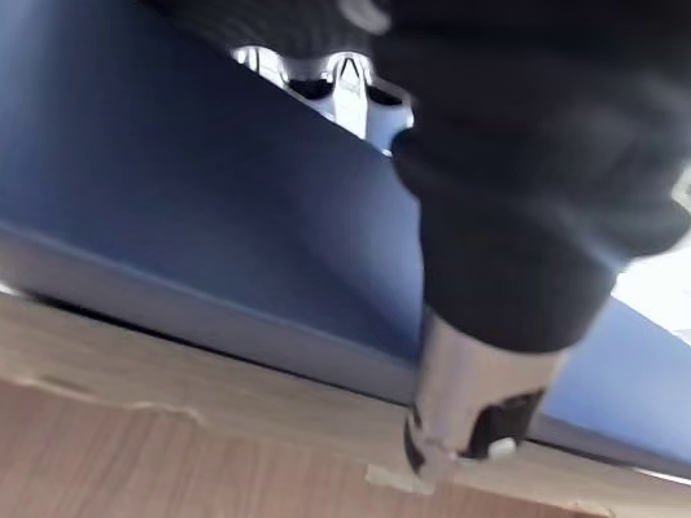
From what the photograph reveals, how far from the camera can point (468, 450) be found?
0.07 m

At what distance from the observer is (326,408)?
0.10 meters

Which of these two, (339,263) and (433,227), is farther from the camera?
(339,263)

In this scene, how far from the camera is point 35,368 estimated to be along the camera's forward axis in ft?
0.28

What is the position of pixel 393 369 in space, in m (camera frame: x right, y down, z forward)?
(0.009, 0.020, 0.072)

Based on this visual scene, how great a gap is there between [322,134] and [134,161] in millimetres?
34

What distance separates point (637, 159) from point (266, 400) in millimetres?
85

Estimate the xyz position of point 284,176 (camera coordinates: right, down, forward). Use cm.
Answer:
(-1.1, -1.5, 7.3)

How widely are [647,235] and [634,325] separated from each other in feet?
0.27

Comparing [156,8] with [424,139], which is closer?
[424,139]

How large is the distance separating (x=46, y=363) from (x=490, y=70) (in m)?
0.10

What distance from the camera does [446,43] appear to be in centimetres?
3.9

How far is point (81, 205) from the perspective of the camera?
0.190ft

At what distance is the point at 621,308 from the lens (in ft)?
0.36

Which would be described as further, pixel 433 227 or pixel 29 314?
pixel 29 314

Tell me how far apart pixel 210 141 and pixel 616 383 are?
116 millimetres

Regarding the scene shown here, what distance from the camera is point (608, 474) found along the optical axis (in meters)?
0.11

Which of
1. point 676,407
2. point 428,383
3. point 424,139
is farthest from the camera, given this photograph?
point 676,407

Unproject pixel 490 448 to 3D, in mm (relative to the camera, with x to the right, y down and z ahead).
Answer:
(26, 34, 69)

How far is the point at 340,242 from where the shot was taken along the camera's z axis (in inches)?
2.91

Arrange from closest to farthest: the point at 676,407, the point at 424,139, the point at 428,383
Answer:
the point at 424,139 < the point at 428,383 < the point at 676,407

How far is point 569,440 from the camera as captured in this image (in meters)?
0.09

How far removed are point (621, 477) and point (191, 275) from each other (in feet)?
0.44
